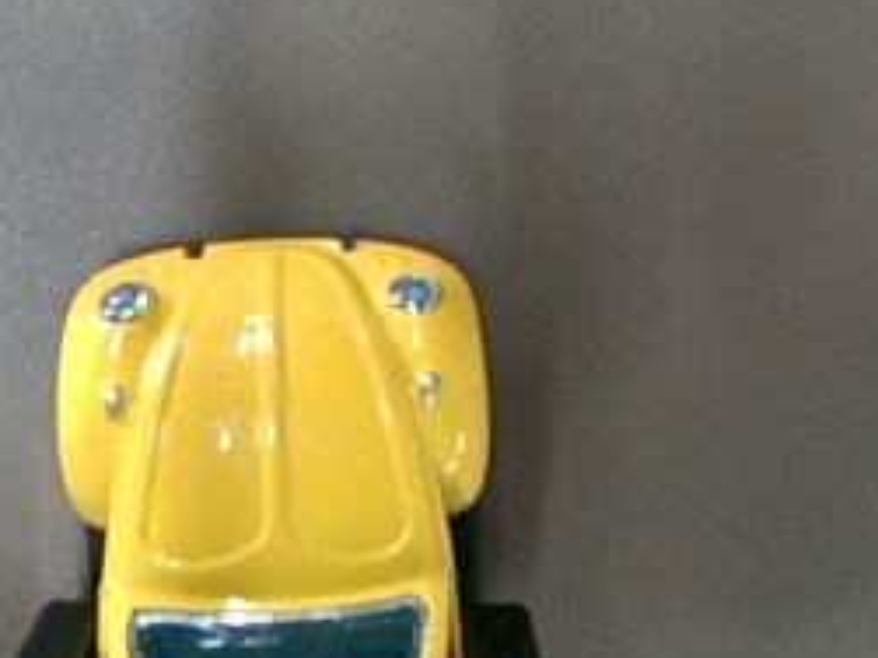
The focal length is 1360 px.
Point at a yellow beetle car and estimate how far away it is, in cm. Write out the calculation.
Location: (274, 400)
Endpoints: (99, 612), (456, 612)
Apparent size = 456 - 99 = 357 px
True size ~ 3.5 cm
Distance from the camera = focal length * true size / apparent size = 1360 * 3.5 / 357 = 13.3 cm
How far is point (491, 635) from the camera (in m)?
0.149
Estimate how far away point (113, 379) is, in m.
0.143
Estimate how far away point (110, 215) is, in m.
0.159
